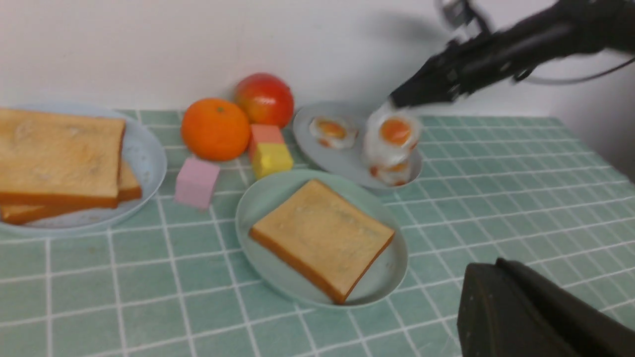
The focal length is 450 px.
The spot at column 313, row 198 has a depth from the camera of 49.3 cm.
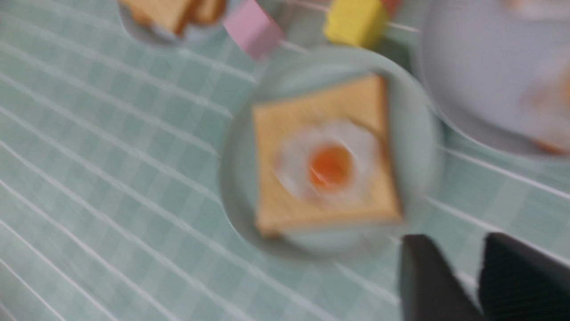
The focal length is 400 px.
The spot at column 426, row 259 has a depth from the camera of 9.7 cm.
